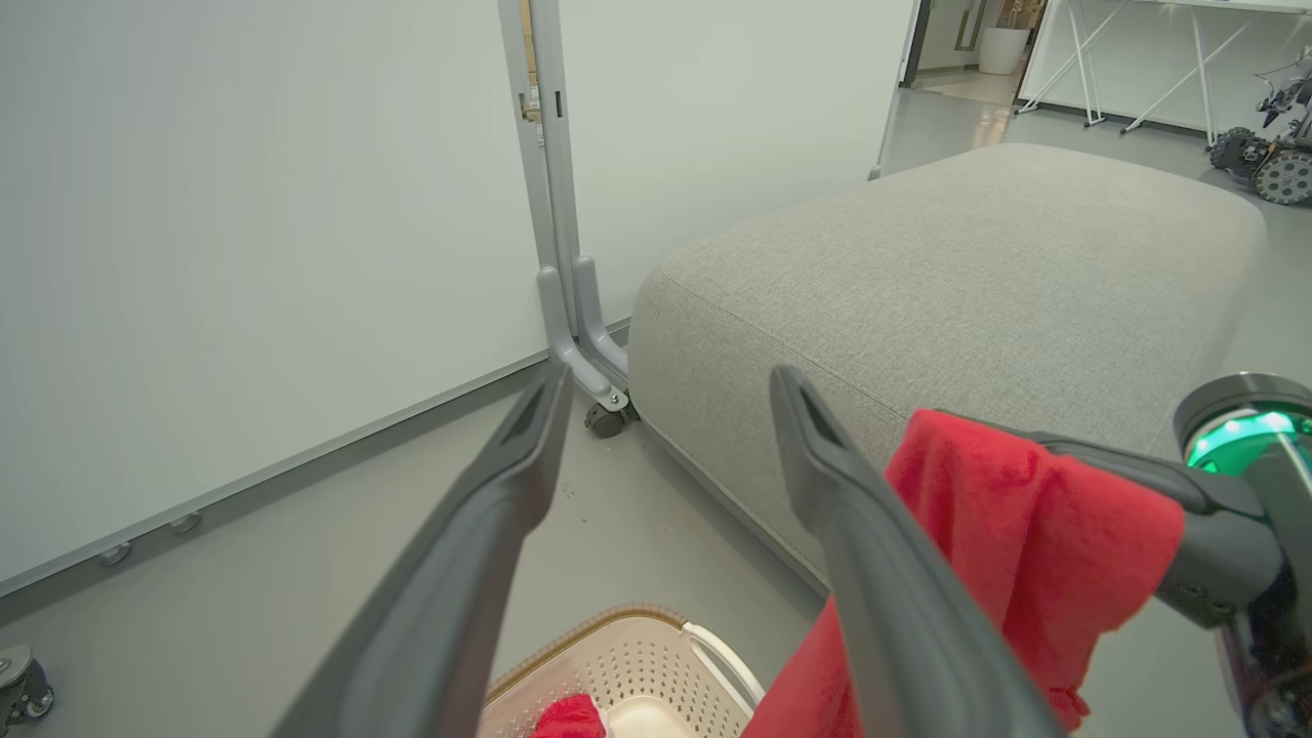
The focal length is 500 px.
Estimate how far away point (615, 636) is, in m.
0.469
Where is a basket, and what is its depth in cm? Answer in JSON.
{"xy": [624, 656], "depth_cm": 48.6}
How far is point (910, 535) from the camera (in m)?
0.066
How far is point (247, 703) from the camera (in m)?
0.516
